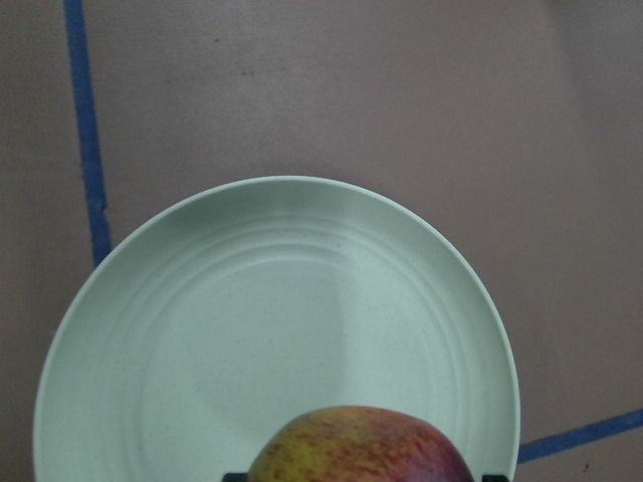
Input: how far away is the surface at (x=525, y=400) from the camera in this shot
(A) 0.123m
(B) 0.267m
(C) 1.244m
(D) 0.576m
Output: (B) 0.267m
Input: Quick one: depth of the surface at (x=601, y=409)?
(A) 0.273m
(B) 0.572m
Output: (A) 0.273m
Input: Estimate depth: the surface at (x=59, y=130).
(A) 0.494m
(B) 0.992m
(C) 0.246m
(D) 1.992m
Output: (C) 0.246m
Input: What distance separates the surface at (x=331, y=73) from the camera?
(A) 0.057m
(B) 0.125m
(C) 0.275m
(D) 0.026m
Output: (C) 0.275m
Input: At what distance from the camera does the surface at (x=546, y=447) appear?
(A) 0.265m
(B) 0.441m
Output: (A) 0.265m
